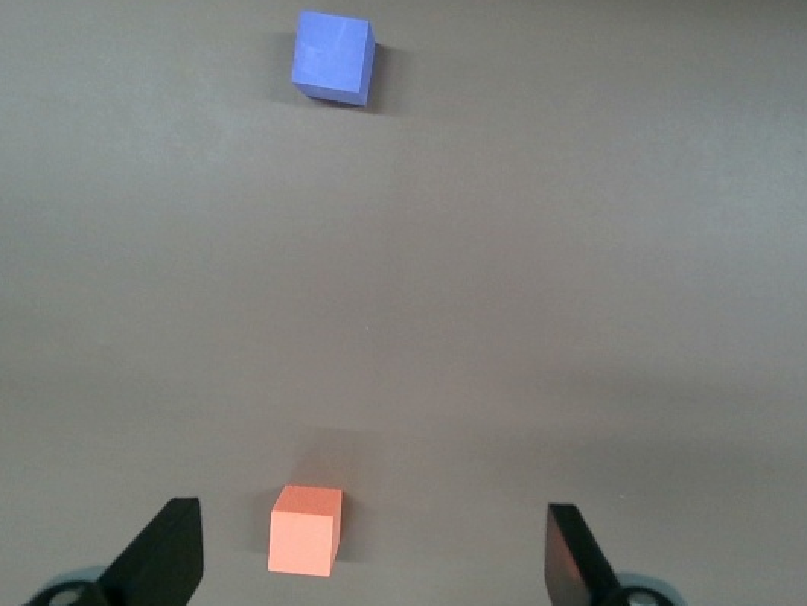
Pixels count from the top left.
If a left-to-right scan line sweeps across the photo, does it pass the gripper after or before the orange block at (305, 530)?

After.

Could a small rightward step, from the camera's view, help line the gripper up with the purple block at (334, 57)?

No.

